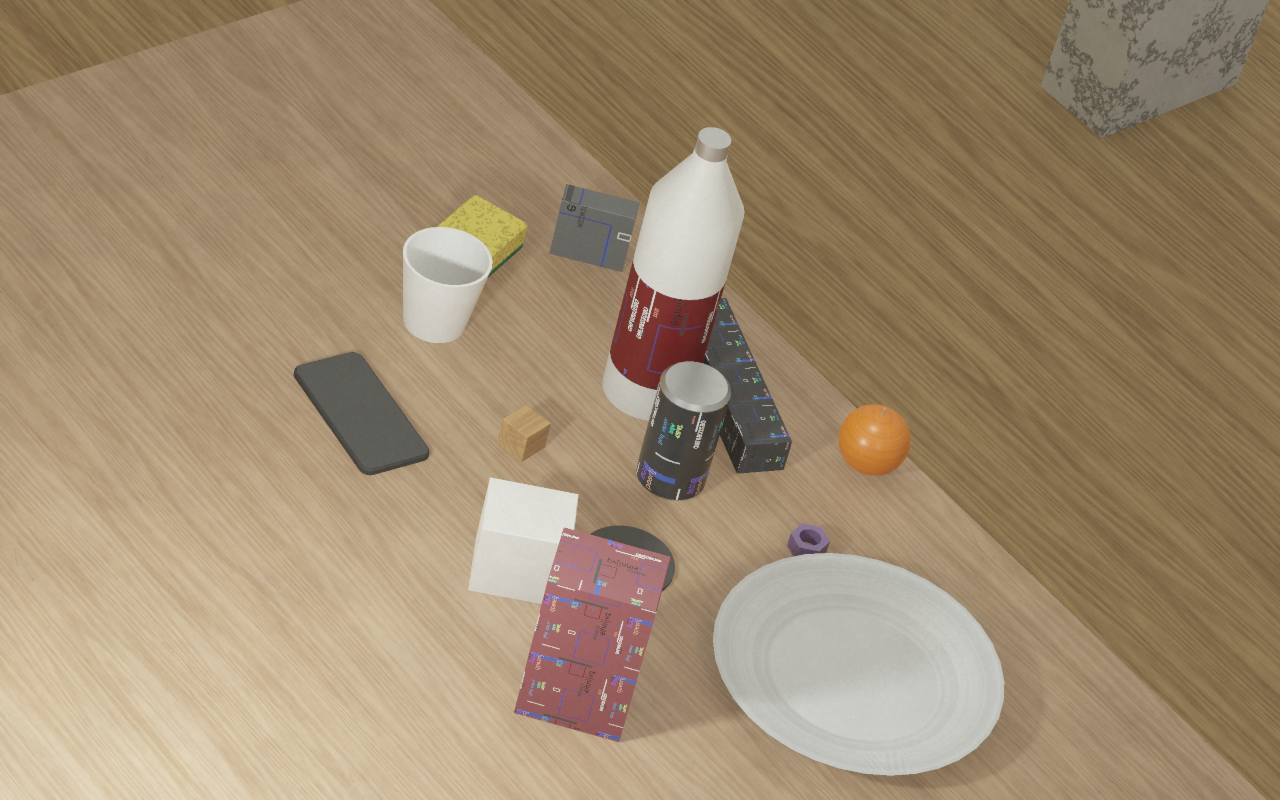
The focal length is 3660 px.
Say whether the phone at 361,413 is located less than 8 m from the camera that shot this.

Yes

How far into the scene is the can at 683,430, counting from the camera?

3.32 m

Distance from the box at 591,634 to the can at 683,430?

0.31 m

